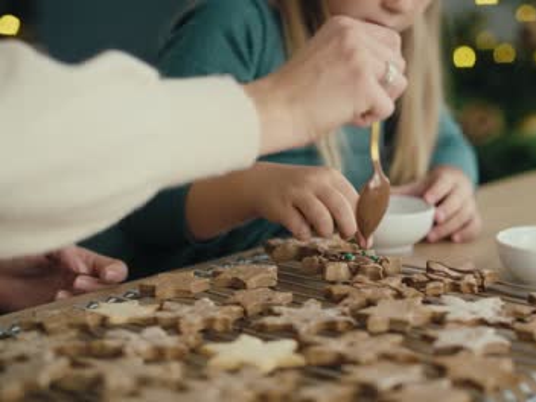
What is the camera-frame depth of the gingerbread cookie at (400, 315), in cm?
97.5
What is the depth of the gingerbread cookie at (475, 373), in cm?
83.1
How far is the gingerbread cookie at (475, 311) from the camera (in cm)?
99.8
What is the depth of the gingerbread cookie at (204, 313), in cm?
97.1
